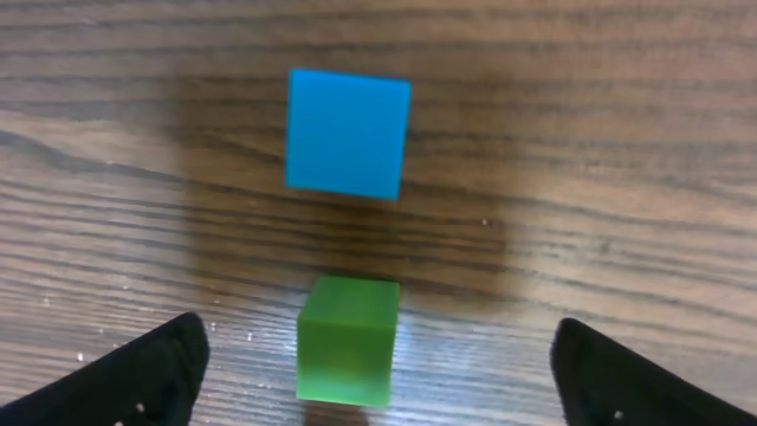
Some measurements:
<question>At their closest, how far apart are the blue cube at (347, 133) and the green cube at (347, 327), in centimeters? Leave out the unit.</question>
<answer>3.2</answer>
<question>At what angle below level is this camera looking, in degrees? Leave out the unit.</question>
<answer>76</answer>
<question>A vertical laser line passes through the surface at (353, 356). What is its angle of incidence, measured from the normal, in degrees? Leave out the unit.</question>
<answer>0</answer>
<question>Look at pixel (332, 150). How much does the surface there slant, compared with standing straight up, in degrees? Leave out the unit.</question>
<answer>87</answer>
